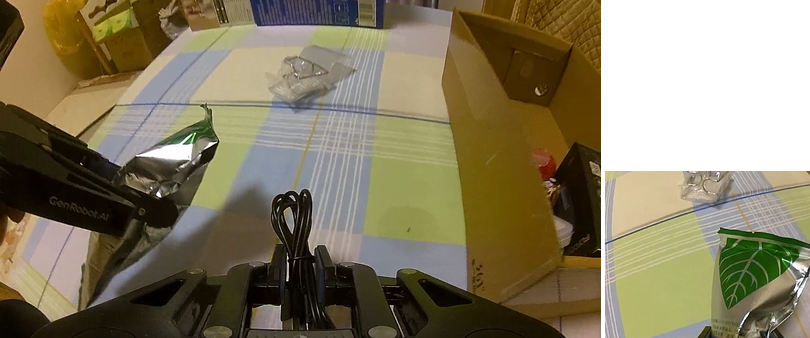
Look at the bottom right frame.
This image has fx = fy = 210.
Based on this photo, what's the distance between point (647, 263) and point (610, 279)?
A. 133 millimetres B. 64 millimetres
B
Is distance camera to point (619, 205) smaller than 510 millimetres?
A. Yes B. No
A
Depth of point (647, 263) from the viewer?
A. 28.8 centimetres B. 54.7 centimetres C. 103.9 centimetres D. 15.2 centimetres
A
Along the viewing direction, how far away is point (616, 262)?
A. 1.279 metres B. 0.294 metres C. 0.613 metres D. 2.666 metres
B
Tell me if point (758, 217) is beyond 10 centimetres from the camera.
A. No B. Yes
B
